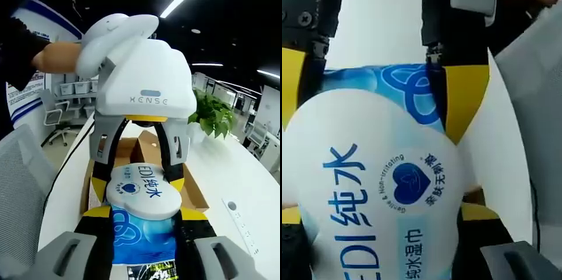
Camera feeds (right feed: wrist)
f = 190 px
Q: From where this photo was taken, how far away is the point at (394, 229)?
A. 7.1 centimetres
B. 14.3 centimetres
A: A
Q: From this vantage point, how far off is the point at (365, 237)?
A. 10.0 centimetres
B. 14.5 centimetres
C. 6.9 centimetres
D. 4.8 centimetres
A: C
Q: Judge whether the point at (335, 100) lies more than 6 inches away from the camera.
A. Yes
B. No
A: B
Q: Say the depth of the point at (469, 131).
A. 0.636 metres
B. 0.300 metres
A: B
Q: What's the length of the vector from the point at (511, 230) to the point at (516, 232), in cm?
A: 1.5 centimetres
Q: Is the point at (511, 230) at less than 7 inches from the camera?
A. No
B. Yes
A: A
